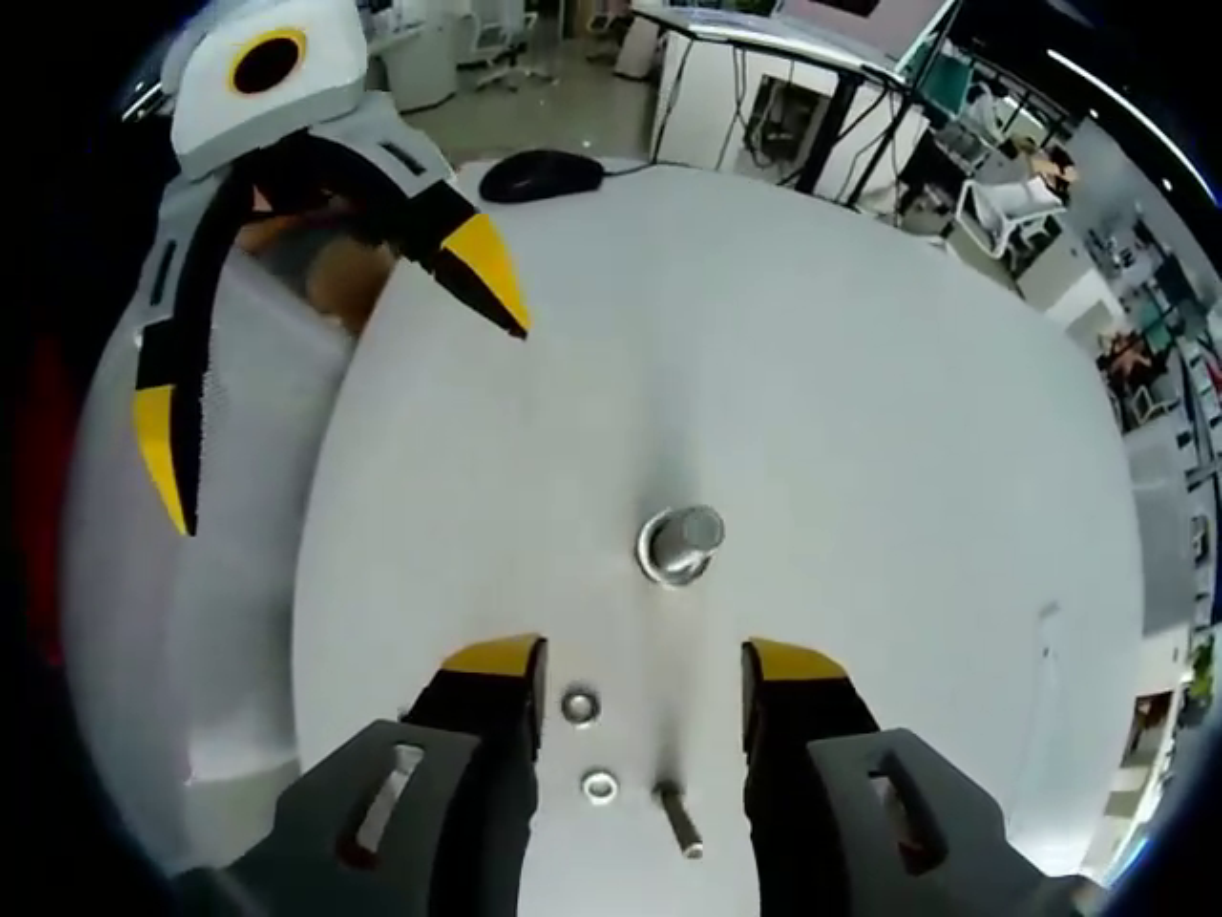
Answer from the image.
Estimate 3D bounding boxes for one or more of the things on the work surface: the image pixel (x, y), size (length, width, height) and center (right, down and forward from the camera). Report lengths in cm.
- silver metal bolt: [676, 547], [3.5, 2.5, 6.6], [2.6, 3.6, 16.6] cm

